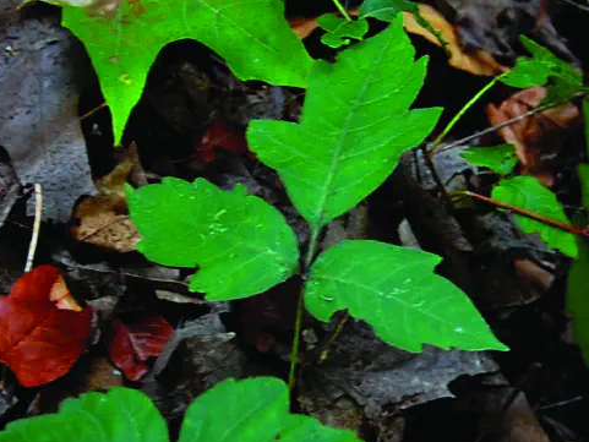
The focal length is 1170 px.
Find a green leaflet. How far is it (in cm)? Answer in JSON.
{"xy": [348, 126], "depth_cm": 37.4}
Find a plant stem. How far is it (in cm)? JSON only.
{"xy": [300, 303], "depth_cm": 36.8}
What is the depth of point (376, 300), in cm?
34.9
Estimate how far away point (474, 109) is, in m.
0.52
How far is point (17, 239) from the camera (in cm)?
42.2
